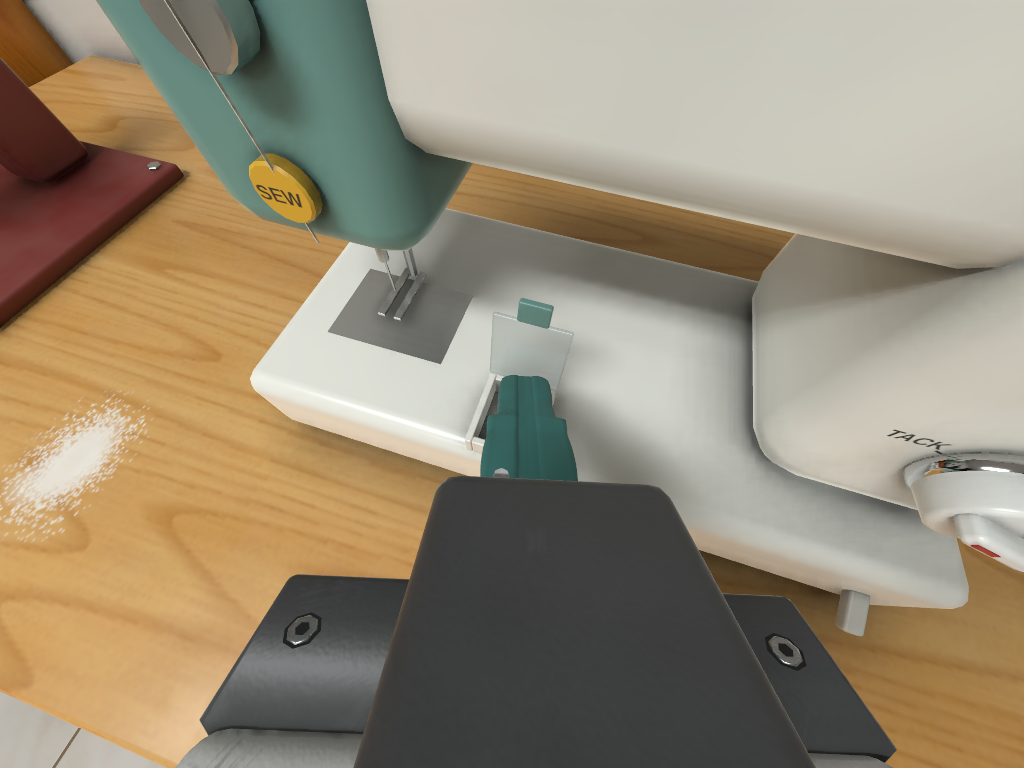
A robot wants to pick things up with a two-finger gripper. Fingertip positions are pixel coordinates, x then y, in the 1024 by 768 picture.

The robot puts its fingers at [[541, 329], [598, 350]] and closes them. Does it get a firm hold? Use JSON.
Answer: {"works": false, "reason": "finger_hits_object"}

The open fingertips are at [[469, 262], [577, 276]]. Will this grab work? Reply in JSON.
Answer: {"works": false, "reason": "misses"}

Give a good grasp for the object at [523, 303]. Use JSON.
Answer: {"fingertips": [[470, 338], [593, 349]]}

